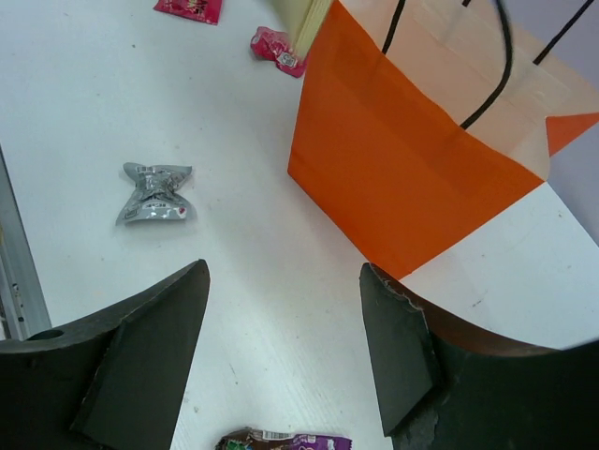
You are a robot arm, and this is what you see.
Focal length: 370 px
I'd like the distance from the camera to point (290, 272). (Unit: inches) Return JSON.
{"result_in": 18.0}
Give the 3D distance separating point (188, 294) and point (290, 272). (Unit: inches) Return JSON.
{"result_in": 13.2}
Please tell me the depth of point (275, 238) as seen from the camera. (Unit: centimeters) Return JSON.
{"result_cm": 47.1}
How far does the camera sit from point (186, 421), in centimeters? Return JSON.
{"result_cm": 37.8}
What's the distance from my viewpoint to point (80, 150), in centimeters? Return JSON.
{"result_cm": 48.1}
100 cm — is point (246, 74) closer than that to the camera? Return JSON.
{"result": true}
